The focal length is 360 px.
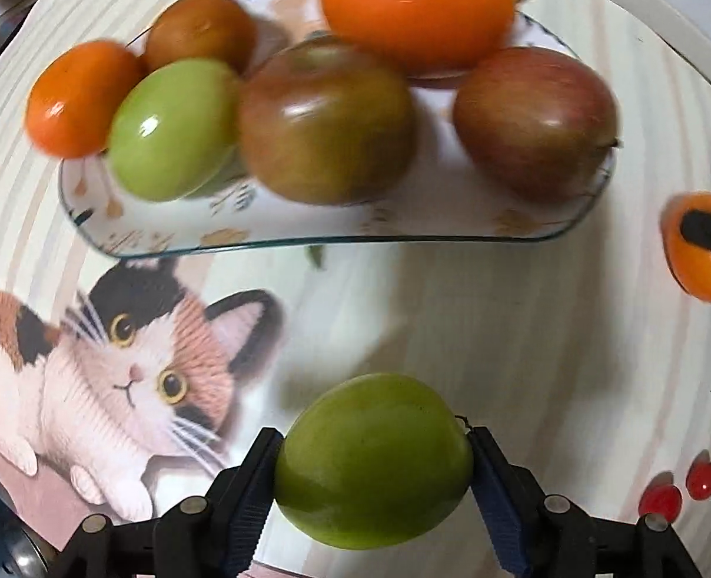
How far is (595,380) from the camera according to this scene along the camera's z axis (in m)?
0.155

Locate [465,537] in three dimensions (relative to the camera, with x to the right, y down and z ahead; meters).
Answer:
(0.055, 0.124, 0.144)

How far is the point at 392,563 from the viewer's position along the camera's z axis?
0.465 ft

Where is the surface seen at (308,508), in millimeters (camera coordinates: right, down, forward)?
(-13, 59, 84)

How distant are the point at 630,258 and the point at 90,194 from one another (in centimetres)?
30.0

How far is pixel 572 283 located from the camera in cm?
16.1

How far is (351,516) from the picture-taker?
0.082m

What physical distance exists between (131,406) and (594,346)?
24.1 cm

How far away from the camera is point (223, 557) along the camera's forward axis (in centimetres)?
5.6

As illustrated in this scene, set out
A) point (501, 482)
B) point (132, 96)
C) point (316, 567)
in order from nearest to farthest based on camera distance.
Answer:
point (501, 482)
point (132, 96)
point (316, 567)

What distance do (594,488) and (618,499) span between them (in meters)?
0.028

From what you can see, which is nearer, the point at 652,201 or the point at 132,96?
the point at 132,96

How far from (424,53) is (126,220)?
0.152 metres

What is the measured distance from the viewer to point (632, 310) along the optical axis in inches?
6.30

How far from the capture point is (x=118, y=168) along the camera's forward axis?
4.43 inches

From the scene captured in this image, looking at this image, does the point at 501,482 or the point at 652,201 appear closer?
the point at 501,482

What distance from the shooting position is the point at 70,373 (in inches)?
5.93

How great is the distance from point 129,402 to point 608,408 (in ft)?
0.831

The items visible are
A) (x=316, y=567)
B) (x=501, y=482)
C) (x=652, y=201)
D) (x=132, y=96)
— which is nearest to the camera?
(x=501, y=482)

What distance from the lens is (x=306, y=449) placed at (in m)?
0.089

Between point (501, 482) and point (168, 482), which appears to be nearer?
point (501, 482)

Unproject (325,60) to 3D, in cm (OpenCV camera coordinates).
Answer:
(-1.1, -8.0, 10.7)

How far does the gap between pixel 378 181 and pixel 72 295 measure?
172mm
